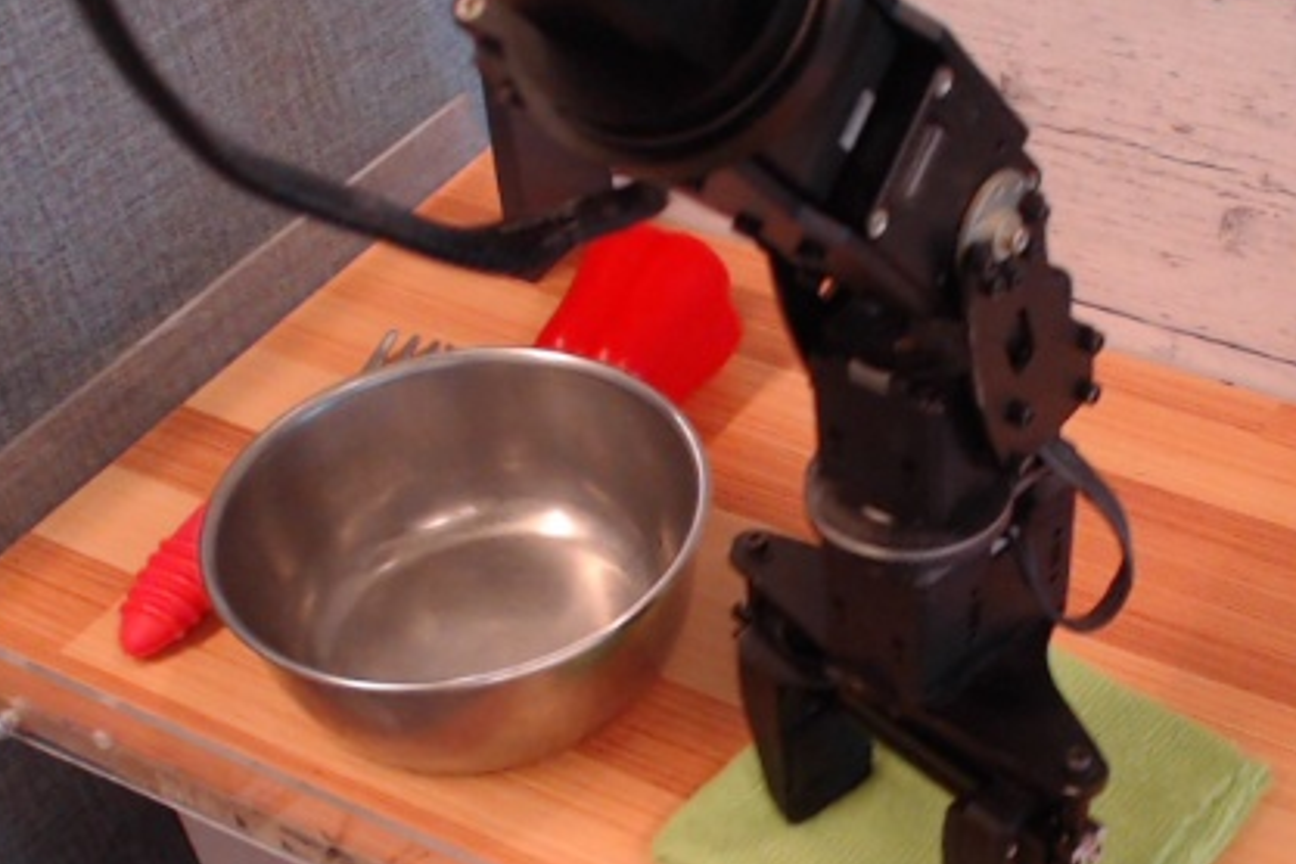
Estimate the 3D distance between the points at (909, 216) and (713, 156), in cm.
3.9
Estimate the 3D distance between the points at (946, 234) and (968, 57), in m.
0.03
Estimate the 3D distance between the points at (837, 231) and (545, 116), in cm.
4.6
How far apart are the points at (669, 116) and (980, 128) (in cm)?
6.3
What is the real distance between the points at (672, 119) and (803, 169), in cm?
3.4
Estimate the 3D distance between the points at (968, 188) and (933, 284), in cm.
1.5
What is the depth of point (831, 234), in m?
0.26
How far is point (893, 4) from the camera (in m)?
0.26
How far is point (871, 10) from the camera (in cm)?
25.5
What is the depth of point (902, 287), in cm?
28.3
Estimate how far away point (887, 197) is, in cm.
26.8
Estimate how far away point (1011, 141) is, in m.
0.29
